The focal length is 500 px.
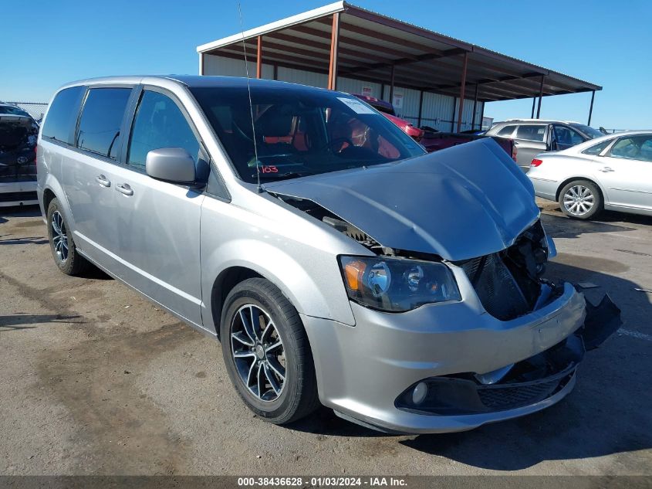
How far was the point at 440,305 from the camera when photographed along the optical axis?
214cm

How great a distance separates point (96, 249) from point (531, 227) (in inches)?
130

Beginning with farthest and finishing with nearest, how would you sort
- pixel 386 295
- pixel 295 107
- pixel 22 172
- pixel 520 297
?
pixel 22 172 → pixel 295 107 → pixel 520 297 → pixel 386 295

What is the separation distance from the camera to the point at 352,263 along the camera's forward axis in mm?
2168

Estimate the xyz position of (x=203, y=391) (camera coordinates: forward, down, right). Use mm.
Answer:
(2982, 872, -730)

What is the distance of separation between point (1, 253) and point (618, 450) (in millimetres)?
6369

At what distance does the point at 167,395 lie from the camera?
2936mm

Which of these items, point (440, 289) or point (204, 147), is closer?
point (440, 289)

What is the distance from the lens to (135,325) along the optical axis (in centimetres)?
391

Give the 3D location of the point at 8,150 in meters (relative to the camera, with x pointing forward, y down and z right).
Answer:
(8.09, -1.52, -5.13)

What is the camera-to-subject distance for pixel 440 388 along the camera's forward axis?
7.26 ft

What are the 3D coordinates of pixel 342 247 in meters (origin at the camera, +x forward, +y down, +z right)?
(2.19, 0.01, 0.07)

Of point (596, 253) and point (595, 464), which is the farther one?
point (596, 253)

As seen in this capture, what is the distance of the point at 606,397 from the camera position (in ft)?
9.57

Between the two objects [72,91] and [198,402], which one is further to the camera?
[72,91]

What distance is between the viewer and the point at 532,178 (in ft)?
29.7

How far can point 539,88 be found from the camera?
22.4 m

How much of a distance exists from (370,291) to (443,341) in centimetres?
37

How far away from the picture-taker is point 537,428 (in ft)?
8.57

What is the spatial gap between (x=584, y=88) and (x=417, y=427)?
973 inches

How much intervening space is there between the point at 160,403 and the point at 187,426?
11.6 inches

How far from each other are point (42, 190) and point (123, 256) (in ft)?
6.64

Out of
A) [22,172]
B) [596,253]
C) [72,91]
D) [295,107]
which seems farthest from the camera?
[22,172]
